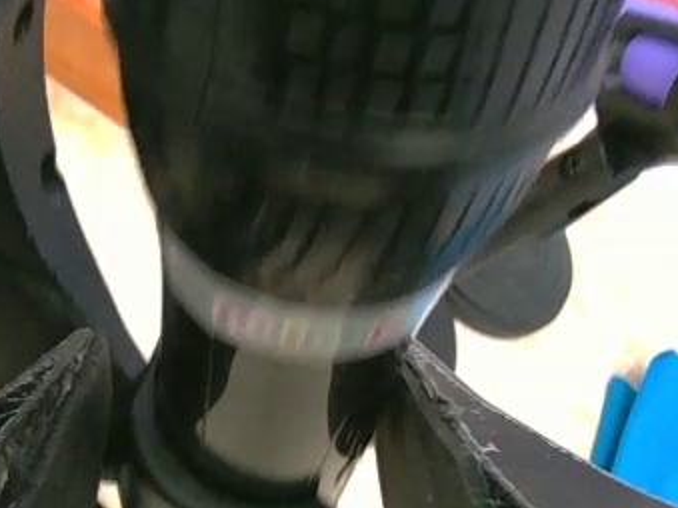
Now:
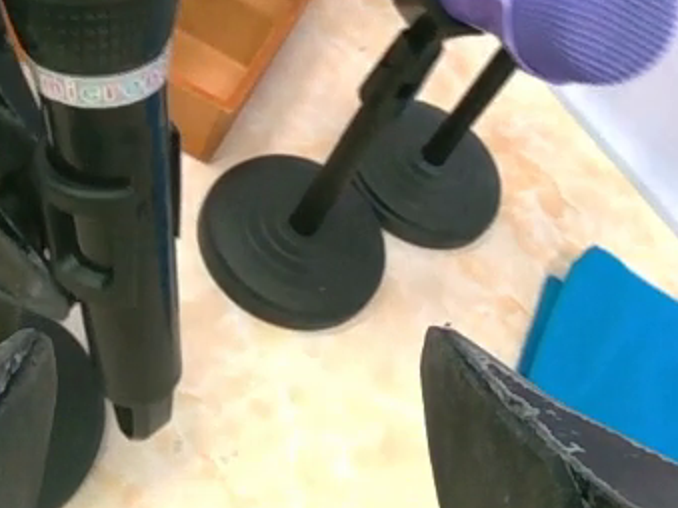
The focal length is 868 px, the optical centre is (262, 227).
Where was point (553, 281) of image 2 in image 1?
[621, 386]
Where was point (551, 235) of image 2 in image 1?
[614, 323]
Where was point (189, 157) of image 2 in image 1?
hidden
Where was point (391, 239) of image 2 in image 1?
[461, 329]
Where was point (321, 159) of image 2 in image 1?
hidden
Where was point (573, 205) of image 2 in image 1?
[634, 285]
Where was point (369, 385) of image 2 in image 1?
out of view
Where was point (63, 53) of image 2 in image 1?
moved
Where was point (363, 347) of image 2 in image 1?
hidden
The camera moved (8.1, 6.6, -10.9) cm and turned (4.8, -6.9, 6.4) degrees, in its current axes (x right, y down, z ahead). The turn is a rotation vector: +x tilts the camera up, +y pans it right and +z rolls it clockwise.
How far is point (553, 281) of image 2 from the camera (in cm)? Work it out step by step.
In image 1: (621, 386)
Lens distortion: small
With the camera's turn undone = (621, 386) rotated by (-4.8, 6.9, -6.4) degrees = (780, 424)
Parallax in x = 780 - 553 = 227 px
Pixels from centre = 780 - 262 = 518 px
Depth = (focal length * move right - pixels from centre * move ahead) / parallax = (868 * 8.1 - 518 * (-10.9)) / 227 = (7030.8 - (-5646.2)) / 227 = 12677 / 227 = 55.8 cm
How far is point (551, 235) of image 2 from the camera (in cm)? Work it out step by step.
In image 1: (614, 323)
Lens distortion: small
With the camera's turn undone = (614, 323) rotated by (-4.8, 6.9, -6.4) degrees = (761, 356)
Parallax in x = 761 - 551 = 210 px
Pixels from centre = 761 - 262 = 499 px
Depth = (focal length * move right - pixels from centre * move ahead) / parallax = (868 * 8.1 - 499 * (-10.9)) / 210 = (7030.8 - (-5439.1)) / 210 = 12469.9 / 210 = 59.4 cm
